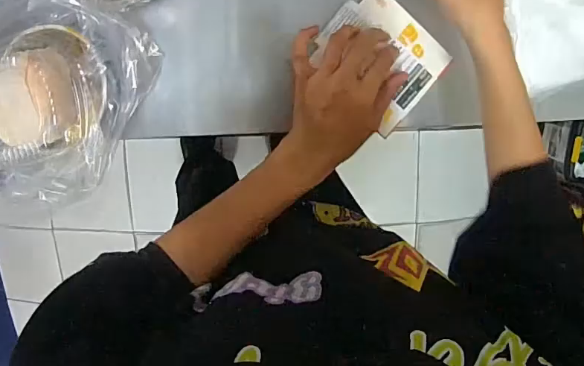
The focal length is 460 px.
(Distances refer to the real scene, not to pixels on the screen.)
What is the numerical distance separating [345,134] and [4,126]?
303 mm

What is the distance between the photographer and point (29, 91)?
0.338 m

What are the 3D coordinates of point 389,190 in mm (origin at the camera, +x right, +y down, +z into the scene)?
(290, 25, 1360)

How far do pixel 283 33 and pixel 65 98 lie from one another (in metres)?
0.232

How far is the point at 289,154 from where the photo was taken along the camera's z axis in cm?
39.1

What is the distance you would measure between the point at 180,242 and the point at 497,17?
31.1cm

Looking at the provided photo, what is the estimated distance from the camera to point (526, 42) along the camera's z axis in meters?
0.452

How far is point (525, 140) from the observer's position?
338 mm

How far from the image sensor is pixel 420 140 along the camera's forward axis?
4.461 ft

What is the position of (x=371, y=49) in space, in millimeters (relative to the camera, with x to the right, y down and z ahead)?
(71, -117, 391)

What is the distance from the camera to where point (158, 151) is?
4.269 ft

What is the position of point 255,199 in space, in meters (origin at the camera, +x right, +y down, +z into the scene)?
(-0.031, 0.014, 0.385)

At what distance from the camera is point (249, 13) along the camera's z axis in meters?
0.456

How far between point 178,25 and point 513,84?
335 millimetres

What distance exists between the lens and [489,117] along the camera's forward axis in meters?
0.345

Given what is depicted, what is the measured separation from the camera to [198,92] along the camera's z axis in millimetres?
473
